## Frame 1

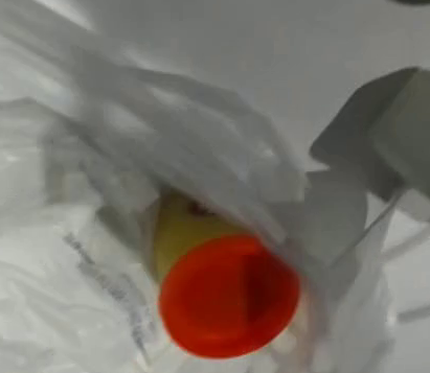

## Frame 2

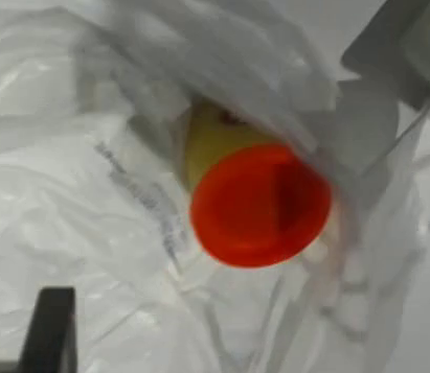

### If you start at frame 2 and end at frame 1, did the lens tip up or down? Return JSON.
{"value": "up"}

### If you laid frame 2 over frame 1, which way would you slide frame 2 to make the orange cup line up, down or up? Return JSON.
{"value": "down"}

